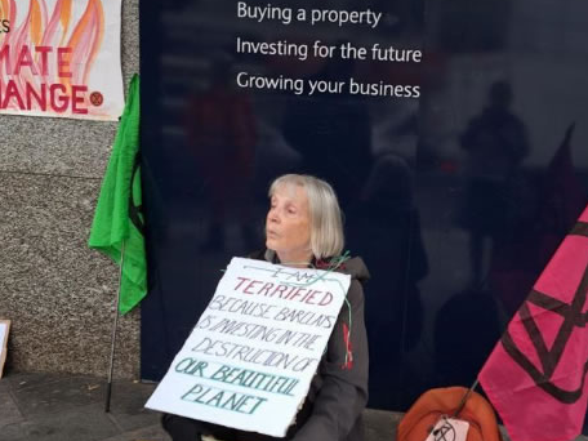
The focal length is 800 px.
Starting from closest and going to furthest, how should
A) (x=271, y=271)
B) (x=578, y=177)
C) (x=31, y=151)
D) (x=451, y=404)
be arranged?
(x=271, y=271) < (x=451, y=404) < (x=578, y=177) < (x=31, y=151)

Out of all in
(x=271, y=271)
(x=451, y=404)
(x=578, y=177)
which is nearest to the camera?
(x=271, y=271)

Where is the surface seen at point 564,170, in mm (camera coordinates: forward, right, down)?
(4156, 1425, -262)

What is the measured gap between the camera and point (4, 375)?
5162 millimetres

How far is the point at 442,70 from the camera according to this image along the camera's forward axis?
422cm

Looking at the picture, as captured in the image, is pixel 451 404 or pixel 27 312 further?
pixel 27 312

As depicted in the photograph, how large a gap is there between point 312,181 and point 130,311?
2.39m

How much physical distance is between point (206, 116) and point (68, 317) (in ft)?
5.21

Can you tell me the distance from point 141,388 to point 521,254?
244 cm

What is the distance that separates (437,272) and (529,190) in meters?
0.67

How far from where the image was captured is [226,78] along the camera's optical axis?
456cm

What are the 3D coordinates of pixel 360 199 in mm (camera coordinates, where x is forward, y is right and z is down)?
(4452, 371, -119)

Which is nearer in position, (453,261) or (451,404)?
(451,404)

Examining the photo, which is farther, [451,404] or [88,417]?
[88,417]

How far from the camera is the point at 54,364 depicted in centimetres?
519

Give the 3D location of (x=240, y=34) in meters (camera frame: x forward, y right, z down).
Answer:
(4.49, -0.30, -1.04)

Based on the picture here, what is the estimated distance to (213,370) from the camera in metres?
2.81

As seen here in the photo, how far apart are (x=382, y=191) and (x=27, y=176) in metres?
2.19

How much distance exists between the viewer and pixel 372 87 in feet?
14.2

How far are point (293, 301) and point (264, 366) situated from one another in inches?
10.1

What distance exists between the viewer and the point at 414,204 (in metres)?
4.38

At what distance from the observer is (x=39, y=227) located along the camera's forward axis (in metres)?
5.02

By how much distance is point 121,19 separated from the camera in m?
4.70
